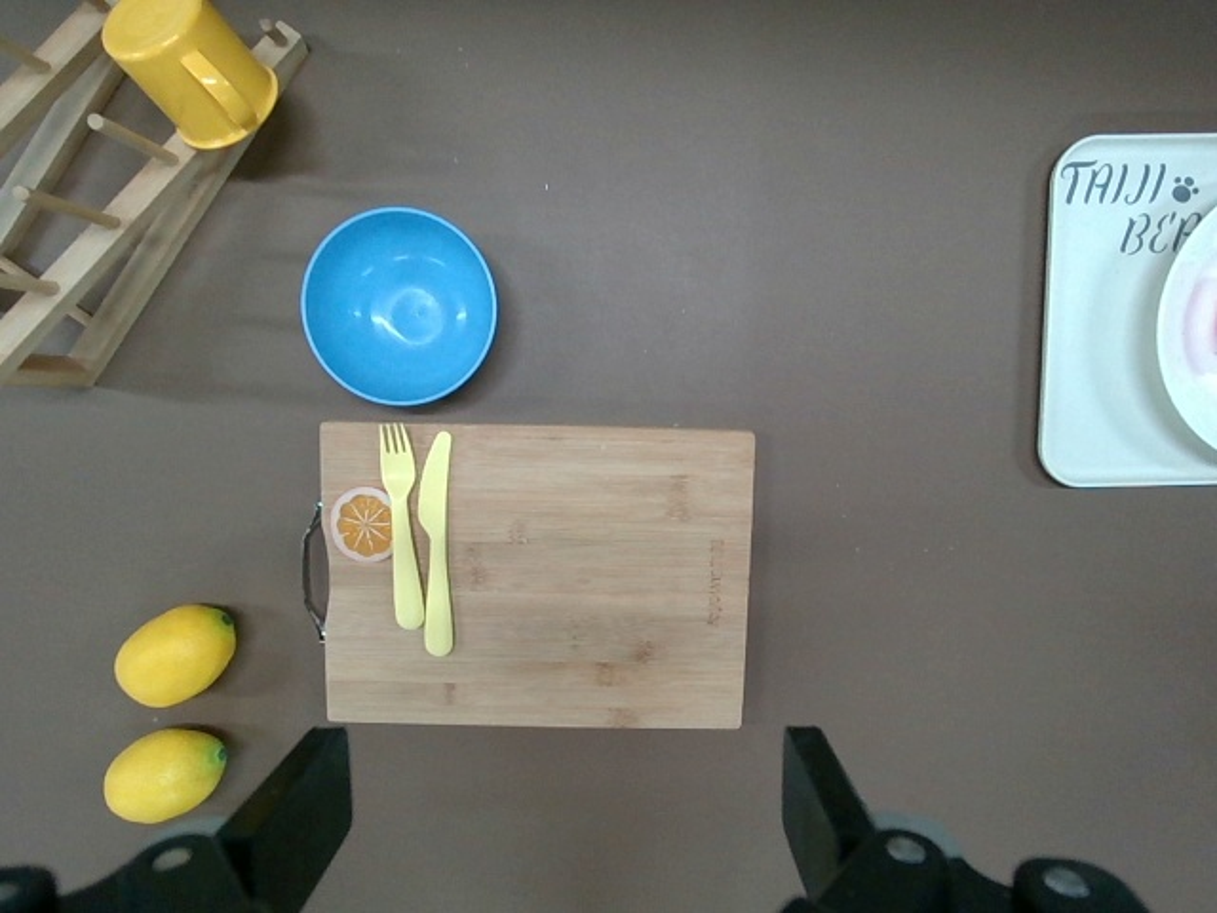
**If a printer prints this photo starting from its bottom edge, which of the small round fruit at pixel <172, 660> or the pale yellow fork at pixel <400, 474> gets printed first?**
the small round fruit

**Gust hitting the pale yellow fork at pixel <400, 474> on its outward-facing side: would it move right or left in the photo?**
right

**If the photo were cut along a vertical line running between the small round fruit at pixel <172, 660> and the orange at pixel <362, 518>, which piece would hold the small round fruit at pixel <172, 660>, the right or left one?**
left

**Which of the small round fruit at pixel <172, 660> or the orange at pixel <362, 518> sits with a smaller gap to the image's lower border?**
the small round fruit

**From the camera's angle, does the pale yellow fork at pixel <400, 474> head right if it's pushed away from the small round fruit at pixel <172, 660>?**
yes

